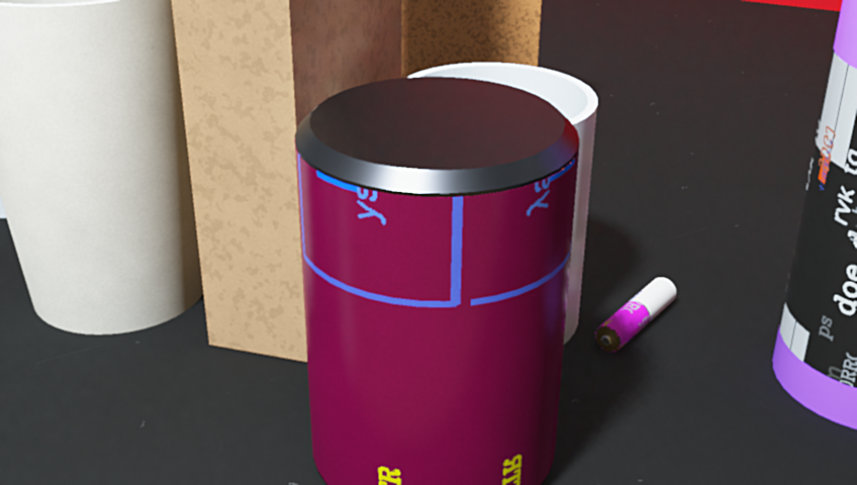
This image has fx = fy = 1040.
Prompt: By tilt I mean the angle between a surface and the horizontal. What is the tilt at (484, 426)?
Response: ~90°

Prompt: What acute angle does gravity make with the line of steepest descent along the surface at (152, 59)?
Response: ~3°

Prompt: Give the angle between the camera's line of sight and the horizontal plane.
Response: ~28°

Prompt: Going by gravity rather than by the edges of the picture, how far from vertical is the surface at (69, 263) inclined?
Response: ~5°

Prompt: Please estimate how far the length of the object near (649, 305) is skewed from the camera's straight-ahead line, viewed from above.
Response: ~38°

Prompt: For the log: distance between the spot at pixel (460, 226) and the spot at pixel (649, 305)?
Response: ~15.8cm

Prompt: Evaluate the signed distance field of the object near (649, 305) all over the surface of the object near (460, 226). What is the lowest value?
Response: ~4.4cm

